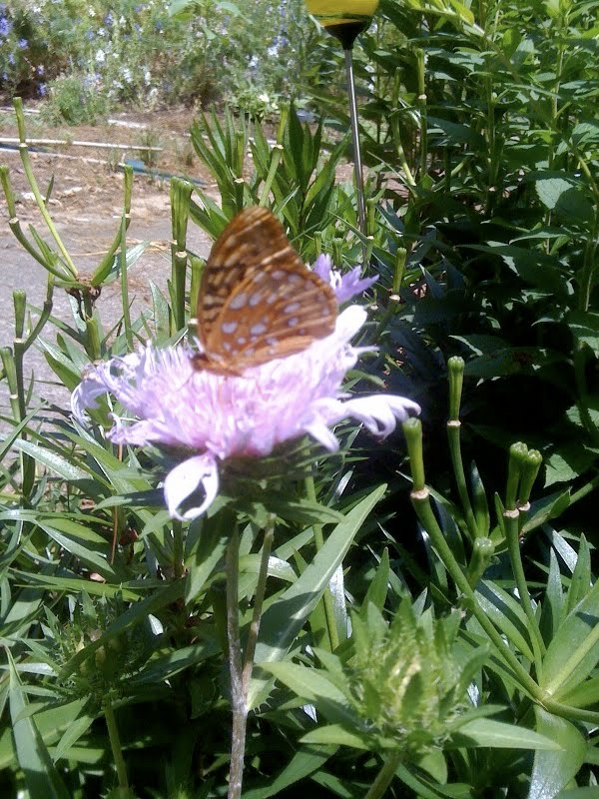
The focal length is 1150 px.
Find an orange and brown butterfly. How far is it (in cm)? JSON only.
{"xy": [258, 298], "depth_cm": 30.2}
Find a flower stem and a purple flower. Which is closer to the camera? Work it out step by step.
Flower stem: at (467, 591), depth ≈ 33.2 cm
Purple flower: at (236, 404), depth ≈ 29.4 cm
Compare the depths: 29.4 < 33.2
Answer: purple flower
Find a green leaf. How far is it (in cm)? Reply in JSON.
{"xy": [305, 592], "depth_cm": 33.7}
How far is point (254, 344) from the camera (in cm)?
30.1
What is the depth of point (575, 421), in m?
0.426
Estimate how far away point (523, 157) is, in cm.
44.5
